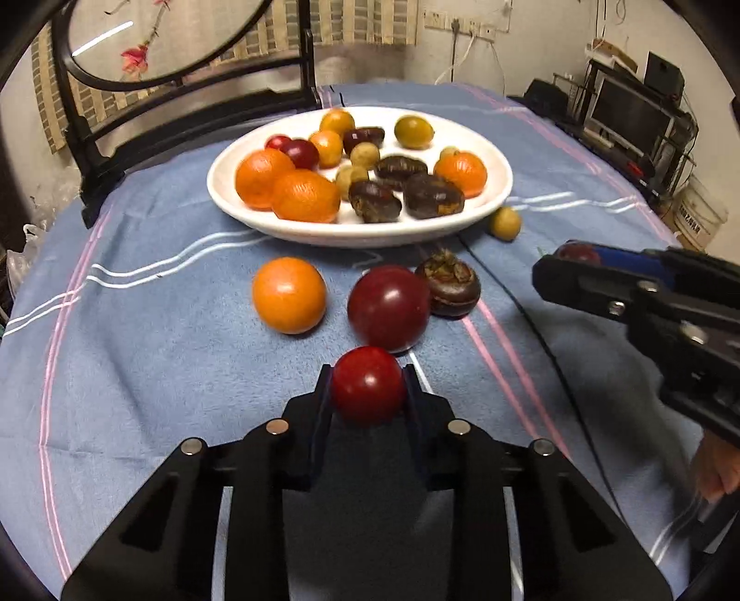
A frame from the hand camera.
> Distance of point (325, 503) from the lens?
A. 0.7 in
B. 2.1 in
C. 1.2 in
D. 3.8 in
D.
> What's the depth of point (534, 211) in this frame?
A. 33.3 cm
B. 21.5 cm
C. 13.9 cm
B.
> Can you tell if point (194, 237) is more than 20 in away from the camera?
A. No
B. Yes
A.
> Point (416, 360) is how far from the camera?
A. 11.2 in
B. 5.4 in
B.
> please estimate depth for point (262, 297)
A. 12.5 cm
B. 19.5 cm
A.
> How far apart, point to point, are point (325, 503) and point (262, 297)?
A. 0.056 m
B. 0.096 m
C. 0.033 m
B.
